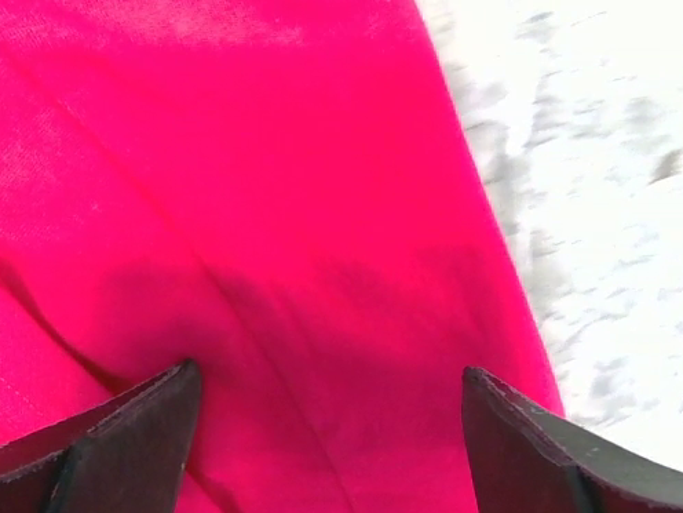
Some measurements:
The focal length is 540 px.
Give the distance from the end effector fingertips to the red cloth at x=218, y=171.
6.2 centimeters
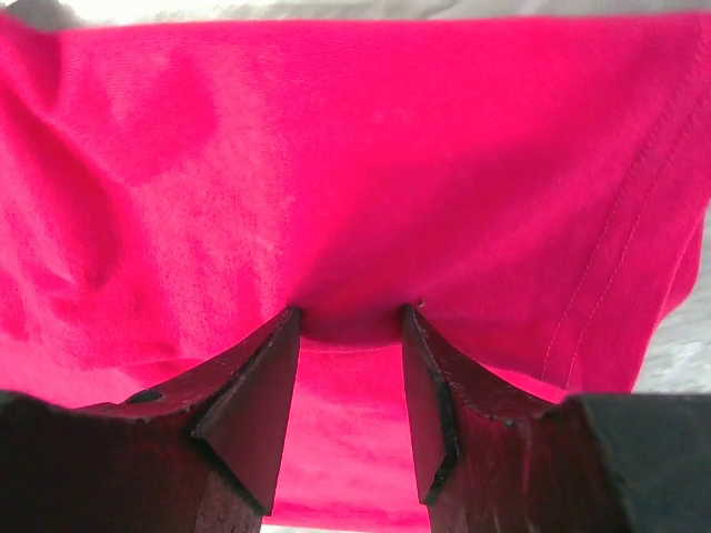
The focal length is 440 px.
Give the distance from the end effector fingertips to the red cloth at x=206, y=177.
6.4 centimeters
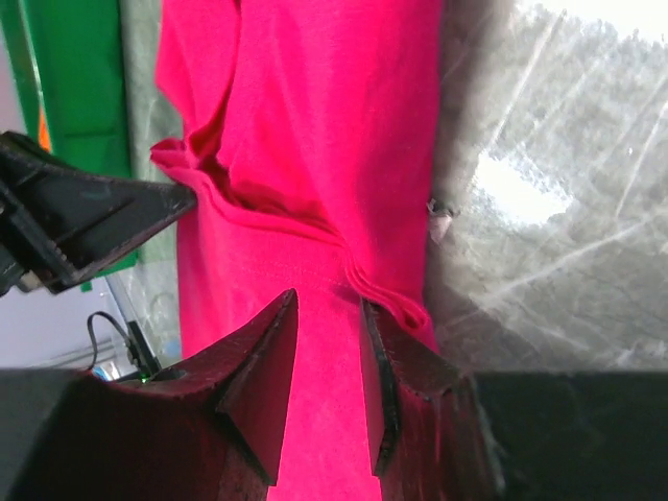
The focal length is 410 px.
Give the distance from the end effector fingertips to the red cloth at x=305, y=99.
6.9 centimeters
